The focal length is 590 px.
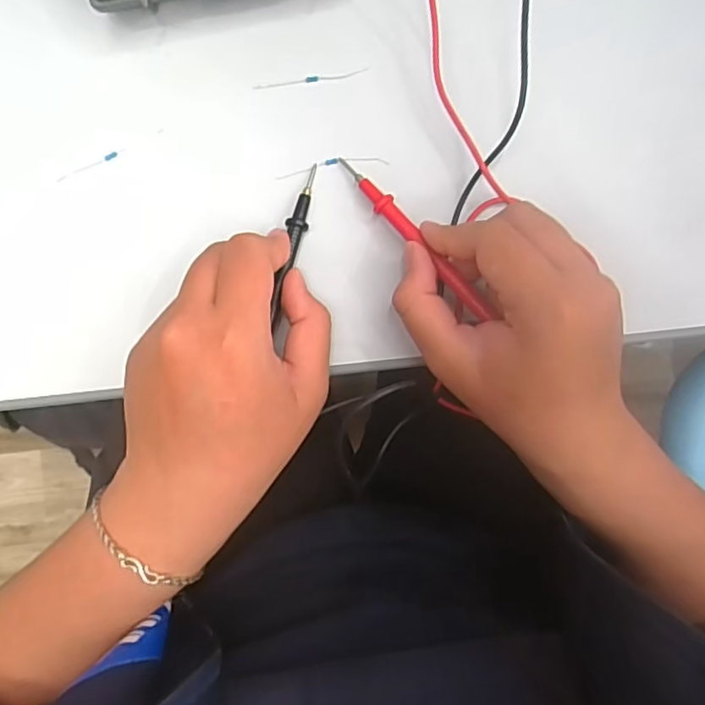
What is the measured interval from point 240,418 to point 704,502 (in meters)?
0.223

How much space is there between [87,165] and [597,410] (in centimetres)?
26.2

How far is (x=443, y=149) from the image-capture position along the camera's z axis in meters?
0.288

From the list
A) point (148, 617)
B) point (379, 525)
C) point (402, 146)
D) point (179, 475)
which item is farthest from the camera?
point (379, 525)

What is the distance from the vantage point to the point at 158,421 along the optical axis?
0.764ft

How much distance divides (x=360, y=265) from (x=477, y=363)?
0.081 meters

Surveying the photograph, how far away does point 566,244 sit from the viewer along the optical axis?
24.0cm

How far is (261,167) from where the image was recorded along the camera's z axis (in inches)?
11.24

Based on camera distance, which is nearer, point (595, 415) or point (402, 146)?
point (595, 415)

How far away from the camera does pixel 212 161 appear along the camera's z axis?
28.5 cm

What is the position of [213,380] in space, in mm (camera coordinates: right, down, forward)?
(-53, 9, 222)

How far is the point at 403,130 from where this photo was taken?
287mm

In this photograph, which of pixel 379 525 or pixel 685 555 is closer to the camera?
pixel 685 555

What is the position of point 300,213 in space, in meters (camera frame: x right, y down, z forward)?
(-0.025, -0.069, 0.281)

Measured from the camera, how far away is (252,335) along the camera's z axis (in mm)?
223

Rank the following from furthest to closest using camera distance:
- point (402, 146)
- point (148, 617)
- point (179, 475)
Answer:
point (402, 146), point (148, 617), point (179, 475)

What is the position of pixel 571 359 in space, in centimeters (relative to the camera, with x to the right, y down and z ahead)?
(8.4, 0.1, 23.0)

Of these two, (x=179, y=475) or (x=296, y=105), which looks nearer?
(x=179, y=475)

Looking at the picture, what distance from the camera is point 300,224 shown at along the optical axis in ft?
0.916

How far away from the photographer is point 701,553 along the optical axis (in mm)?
280

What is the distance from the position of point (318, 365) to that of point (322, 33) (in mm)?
166

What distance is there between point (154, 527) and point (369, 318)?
13.6cm

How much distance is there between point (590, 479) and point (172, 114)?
0.259 metres
